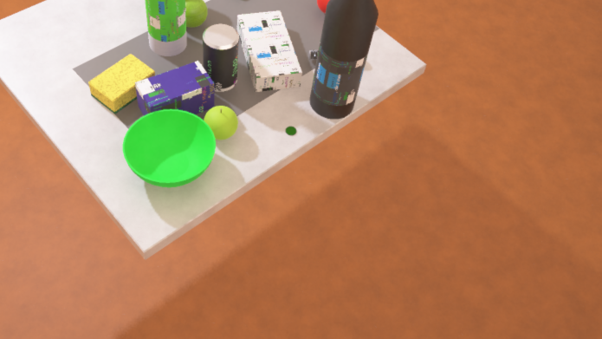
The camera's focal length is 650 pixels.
In terms of distance from the camera, by what margin does the box at (268, 51) exceed the bottle at (344, 47)? A rough figure will do.
Answer:
0.2 meters.
Let me know the depth of the spot at pixel (197, 44). A rough figure will do.
Answer:
1.3 meters.
Distance of the can at (221, 55) from the lens? A rough figure will do.
Answer:
1.2 meters.
Report the point-to-point distance between the spot at pixel (187, 97) and the box at (268, 51). A rough figure will do.
Answer:
0.2 meters.
How far from the camera would you say the sponge at (119, 83) is? A rough figure will do.
Answer:
1.2 meters.
Is the spot at pixel (400, 168) at a shallower depth than the spot at pixel (168, 144)?
Answer:
Nope.
